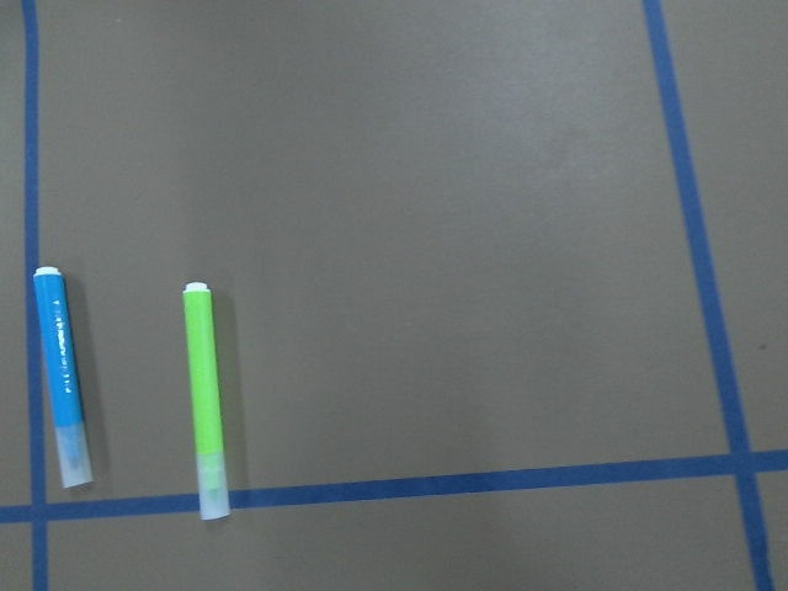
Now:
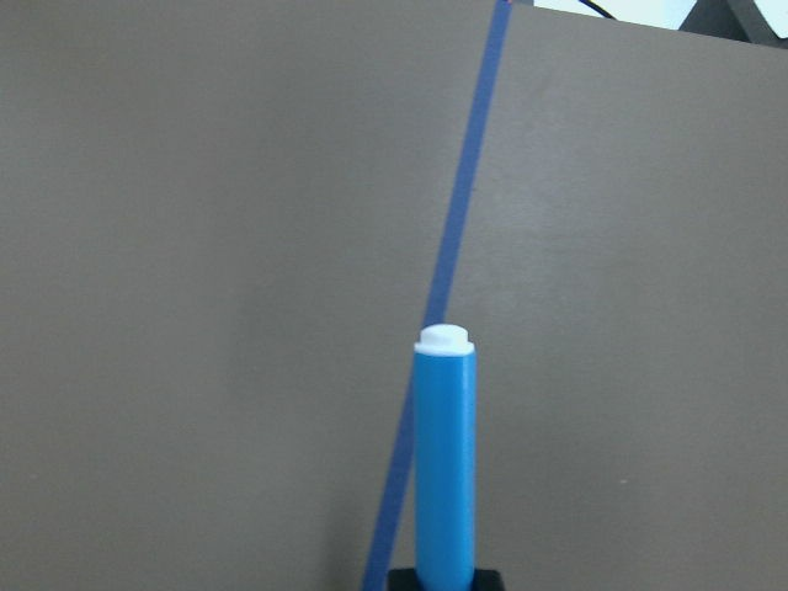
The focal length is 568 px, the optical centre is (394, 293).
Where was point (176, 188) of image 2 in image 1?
[410, 72]
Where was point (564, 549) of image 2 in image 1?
out of view
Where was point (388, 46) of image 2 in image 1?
out of view
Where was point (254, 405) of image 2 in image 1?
[552, 219]
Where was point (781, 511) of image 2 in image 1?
out of view
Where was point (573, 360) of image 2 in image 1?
out of view
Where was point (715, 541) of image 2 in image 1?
out of view
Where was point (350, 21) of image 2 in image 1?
out of view
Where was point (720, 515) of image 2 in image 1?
out of view
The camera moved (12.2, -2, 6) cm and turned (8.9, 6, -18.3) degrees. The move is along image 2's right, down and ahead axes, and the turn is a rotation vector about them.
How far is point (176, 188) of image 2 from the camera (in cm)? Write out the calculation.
In image 1: (410, 72)
Lens distortion: small
Without the rotation = (410, 72) rotated by (-8.9, -6, 18.3) degrees = (404, 174)
Shift in x = 404 − 176 = 228 px
Pixels from centre = 404 − 394 = 10 px
Depth = (focal length × move right − pixels from centre × move ahead) ÷ shift = (568 × 12.2 − 10 × 6) ÷ 228 = (6929.6 − 60) ÷ 228 = 6869.6 ÷ 228 = 30.1 cm
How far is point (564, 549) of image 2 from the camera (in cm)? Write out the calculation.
In image 1: out of view, so can't triangulate
Estimated depth ≈ 25.1 cm
